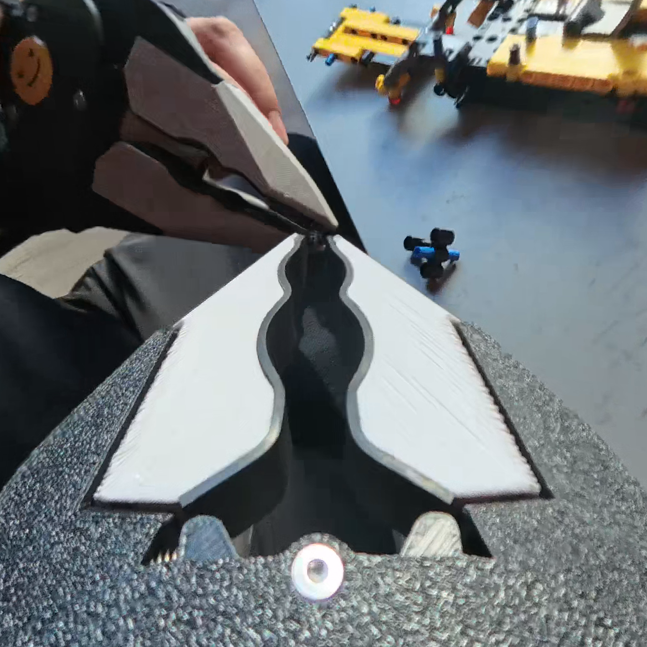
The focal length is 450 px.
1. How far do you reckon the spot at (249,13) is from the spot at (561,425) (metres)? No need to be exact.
2.31 m
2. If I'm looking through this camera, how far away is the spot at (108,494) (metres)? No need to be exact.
0.07 m
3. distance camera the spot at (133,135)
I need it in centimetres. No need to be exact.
18 cm
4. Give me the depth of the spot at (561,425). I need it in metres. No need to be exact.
0.08 m
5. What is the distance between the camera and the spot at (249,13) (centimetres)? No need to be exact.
187 cm
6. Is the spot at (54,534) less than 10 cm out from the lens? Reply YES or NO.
YES
